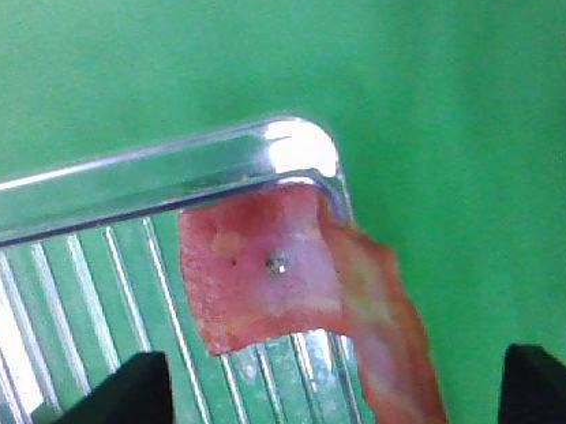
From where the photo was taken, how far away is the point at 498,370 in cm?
19.2

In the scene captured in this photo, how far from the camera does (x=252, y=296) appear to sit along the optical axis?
186 mm

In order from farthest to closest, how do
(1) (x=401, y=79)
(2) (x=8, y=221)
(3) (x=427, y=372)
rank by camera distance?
(2) (x=8, y=221) → (1) (x=401, y=79) → (3) (x=427, y=372)

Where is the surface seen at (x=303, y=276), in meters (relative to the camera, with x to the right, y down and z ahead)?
(0.006, 0.017, 0.182)

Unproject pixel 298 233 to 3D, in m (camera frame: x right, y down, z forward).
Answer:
(0.004, 0.006, 0.181)

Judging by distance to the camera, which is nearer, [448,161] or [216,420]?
[448,161]

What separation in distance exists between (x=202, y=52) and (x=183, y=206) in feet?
0.141

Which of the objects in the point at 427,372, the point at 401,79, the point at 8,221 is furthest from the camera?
the point at 8,221

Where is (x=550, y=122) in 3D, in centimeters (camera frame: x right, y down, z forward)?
(7.1, -2.4, 17.6)

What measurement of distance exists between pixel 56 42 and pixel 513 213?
0.133 meters

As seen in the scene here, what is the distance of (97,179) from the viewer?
0.641 feet

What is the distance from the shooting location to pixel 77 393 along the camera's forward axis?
0.692 feet

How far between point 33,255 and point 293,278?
0.256ft

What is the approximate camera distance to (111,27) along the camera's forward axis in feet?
0.611

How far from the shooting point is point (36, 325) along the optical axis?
0.208 m

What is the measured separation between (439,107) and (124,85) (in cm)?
8.6

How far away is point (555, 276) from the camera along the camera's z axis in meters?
0.184

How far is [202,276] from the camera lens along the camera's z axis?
0.615 feet

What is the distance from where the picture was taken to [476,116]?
0.584 feet

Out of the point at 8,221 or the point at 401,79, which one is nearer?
the point at 401,79

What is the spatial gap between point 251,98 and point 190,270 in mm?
50

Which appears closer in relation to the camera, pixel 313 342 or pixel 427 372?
pixel 427 372
